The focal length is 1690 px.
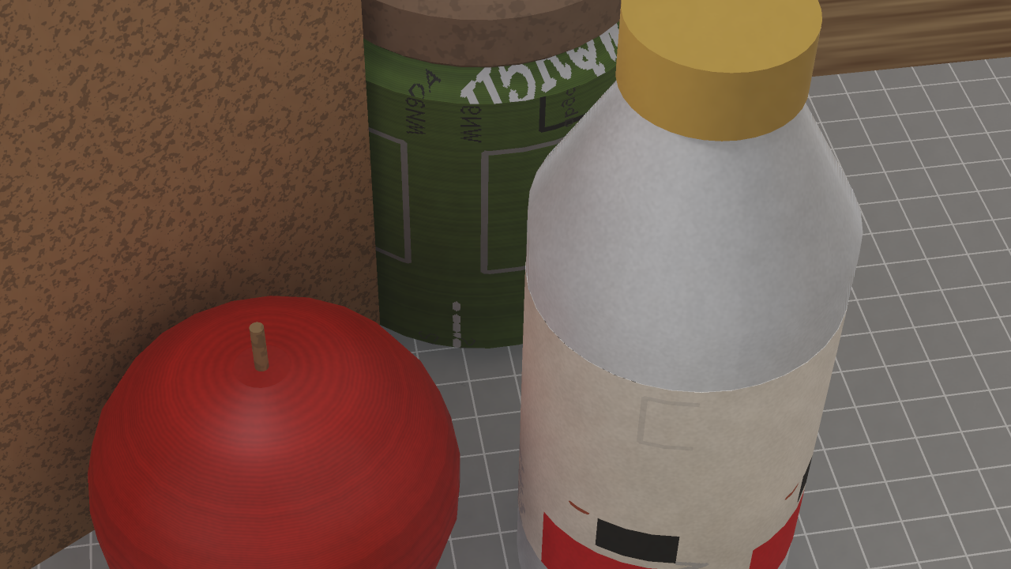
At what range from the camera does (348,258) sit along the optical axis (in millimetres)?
358

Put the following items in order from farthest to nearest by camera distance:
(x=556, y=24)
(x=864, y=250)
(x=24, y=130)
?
(x=864, y=250) > (x=556, y=24) > (x=24, y=130)

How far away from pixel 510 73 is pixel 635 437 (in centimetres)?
8.3

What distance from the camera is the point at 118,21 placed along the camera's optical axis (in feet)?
0.913

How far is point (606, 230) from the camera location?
0.867 ft

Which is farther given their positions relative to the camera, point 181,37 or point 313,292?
point 313,292

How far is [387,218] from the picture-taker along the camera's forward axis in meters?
0.358

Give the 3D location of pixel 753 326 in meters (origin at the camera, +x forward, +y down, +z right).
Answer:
(0.264, 0.007, 0.039)

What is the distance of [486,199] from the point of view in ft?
1.138

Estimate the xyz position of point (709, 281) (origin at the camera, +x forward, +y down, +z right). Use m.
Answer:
(0.261, 0.000, 0.031)

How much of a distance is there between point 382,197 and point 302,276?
0.024 m

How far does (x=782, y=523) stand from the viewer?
1.034 ft

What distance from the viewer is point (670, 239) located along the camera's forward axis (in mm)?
260

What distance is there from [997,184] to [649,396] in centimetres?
18.9

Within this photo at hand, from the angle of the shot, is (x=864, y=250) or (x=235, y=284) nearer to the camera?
(x=235, y=284)

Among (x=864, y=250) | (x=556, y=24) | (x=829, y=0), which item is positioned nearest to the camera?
(x=556, y=24)

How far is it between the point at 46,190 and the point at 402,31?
2.96 inches

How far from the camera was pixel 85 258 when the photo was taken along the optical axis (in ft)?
1.000

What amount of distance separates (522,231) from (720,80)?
117 millimetres

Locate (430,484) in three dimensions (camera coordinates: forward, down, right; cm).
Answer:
(30.5, 3.6, -1.3)

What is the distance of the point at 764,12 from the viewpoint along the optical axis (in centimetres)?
25.2

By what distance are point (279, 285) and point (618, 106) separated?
109 millimetres
